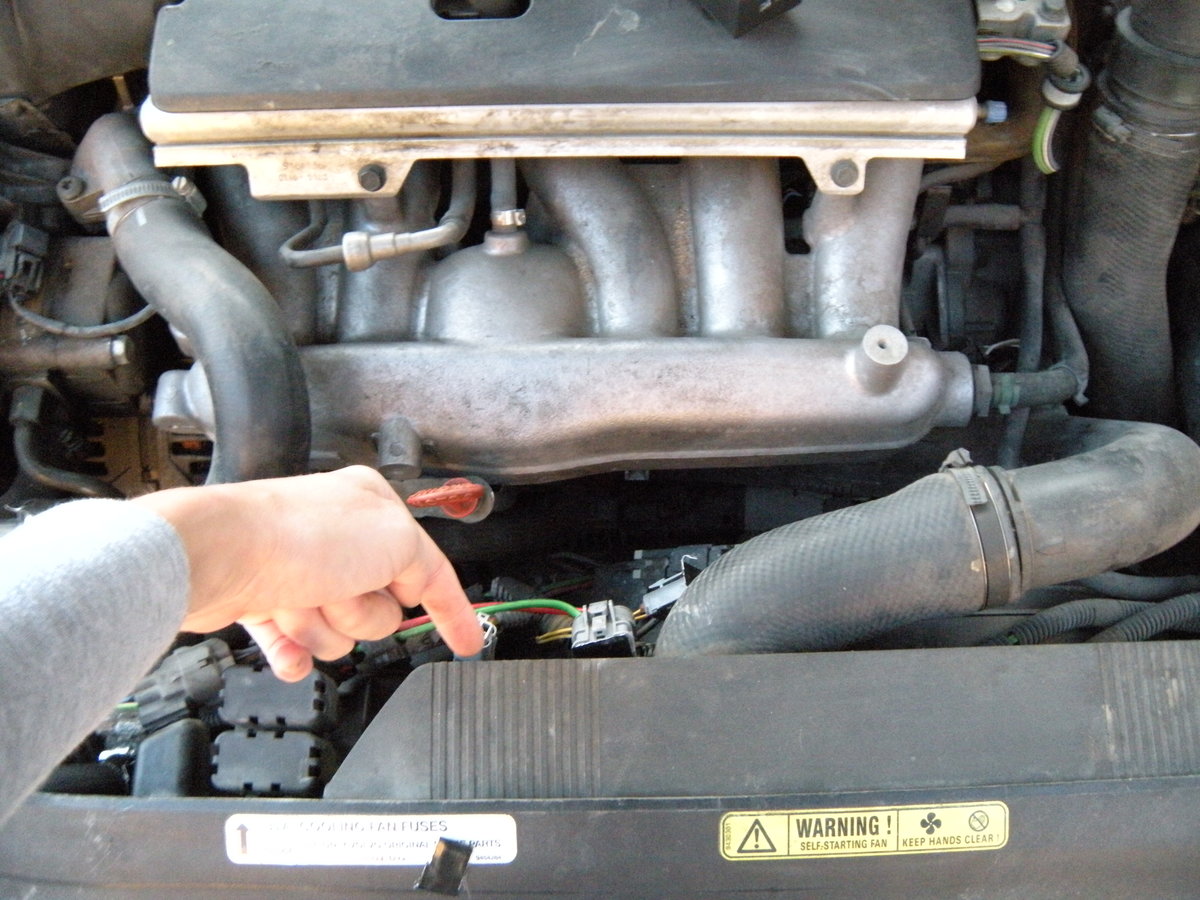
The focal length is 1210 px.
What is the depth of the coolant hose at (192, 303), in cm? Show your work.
Edge pixels: (101, 116), (284, 475)
True size ~ 21.6 cm
Apparent size = sqrt((284 - 101)**2 + (475 - 116)**2) = 403 px
Depth = focal length * true size / apparent size = 1210 * 21.6 / 403 = 64.9 cm
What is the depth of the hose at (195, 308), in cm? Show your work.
Edge pixels: (102, 116), (285, 475)
True size ~ 21.6 cm
Apparent size = sqrt((285 - 102)**2 + (475 - 116)**2) = 403 px
Depth = focal length * true size / apparent size = 1210 * 21.6 / 403 = 64.9 cm
